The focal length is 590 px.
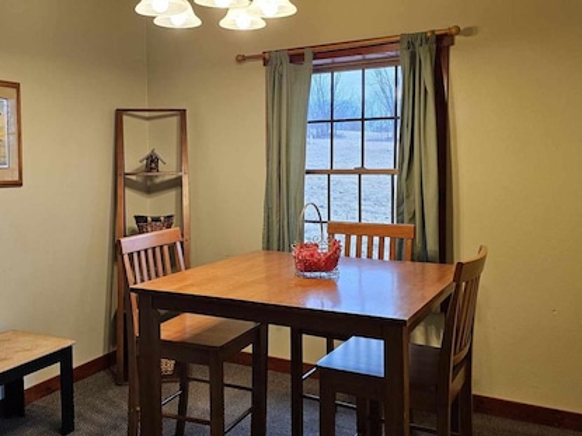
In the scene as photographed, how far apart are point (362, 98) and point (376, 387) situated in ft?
6.26

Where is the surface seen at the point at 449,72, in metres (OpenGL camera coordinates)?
(0.82, 0.76, -3.15)

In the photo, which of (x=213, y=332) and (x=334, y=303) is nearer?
(x=334, y=303)

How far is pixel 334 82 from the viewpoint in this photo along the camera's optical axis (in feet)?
11.5

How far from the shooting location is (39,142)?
3.19 meters

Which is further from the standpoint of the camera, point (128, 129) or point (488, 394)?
point (128, 129)

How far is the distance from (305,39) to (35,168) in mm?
1715

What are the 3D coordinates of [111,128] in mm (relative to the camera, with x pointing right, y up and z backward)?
(-1147, 573, -3692)

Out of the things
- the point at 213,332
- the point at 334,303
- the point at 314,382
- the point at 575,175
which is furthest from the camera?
the point at 314,382

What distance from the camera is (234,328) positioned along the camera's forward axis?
2566mm

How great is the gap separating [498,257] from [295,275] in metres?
1.26

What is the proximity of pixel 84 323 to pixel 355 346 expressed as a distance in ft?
6.31

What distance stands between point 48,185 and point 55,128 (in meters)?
0.33

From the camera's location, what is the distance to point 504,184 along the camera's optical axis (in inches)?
122

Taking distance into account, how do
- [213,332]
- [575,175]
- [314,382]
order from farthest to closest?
[314,382], [575,175], [213,332]

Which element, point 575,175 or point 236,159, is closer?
point 575,175

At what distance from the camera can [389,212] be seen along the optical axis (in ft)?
11.3

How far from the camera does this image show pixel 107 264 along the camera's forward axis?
12.2ft

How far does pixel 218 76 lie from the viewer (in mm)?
3749

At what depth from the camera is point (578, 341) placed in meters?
3.02

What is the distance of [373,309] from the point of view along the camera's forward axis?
6.07ft

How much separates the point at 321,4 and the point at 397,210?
1.27m

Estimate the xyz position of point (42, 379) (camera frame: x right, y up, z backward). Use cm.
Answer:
(-139, -90, -325)
